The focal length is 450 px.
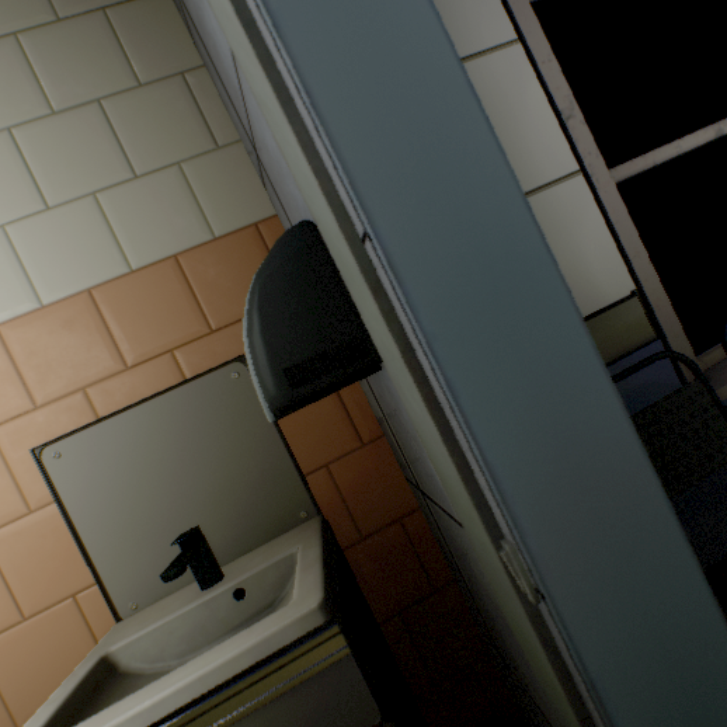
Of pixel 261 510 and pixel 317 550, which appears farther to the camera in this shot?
pixel 261 510

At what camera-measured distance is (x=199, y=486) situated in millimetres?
1306

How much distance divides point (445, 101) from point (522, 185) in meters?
1.08

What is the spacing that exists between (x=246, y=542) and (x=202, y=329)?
2.07ft

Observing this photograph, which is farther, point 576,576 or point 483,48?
point 483,48

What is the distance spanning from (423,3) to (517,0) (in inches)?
52.4

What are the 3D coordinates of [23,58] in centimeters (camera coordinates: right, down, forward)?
(-96, -87, 137)

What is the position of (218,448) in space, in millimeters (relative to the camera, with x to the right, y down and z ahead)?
(-411, 245, 1319)

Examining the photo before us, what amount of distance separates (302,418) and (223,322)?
0.37m

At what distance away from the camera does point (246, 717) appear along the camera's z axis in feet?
2.41

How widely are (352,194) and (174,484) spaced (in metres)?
1.07

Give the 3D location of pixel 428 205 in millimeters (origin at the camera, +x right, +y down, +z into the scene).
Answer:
(81, -190, 542)

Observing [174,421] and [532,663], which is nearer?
[532,663]

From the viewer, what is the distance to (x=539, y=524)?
0.52m

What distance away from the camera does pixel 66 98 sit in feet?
4.51

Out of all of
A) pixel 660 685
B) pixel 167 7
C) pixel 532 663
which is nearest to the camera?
pixel 660 685

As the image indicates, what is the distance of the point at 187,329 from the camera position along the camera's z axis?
4.44ft

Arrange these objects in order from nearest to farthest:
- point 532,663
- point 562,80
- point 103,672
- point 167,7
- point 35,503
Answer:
point 532,663, point 103,672, point 35,503, point 167,7, point 562,80

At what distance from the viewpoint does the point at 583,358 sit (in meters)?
0.55

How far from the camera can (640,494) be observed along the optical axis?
0.54 metres

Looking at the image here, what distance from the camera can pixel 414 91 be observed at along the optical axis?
21.8 inches

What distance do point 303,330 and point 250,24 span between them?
0.42m

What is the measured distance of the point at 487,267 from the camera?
0.54 m
